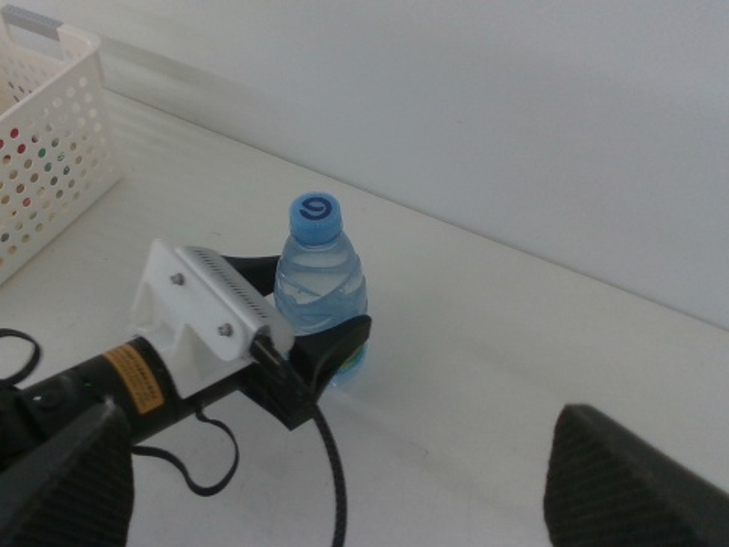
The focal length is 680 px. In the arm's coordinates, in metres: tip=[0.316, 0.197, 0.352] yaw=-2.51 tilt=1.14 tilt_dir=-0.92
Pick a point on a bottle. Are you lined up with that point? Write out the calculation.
Bottle: at (321, 283)
Spot straight below the gripper: below the picture
Offset right in the picture ≈ -0.003 m
Offset up in the picture ≈ 0.241 m
Picture right, in the arm's axes = (cos(yaw), sin(yaw)) = (cos(-2.51), sin(-2.51)) = (-0.807, -0.590)
Picture up, in the arm's axes = (-sin(yaw), cos(yaw)) = (0.590, -0.807)
Move = offset right · picture right + offset up · picture up = -0.003 · (-0.807, -0.590) + 0.241 · (0.590, -0.807) = (0.145, -0.193) m
Target = tip + move = (0.316, 0.197) + (0.145, -0.193) = (0.461, 0.004) m
Length of the move = √(0.145² + (-0.193)²) = 0.241 m
Lined up (within 0.02 m)? 0.241 ≥ 0.02, so no
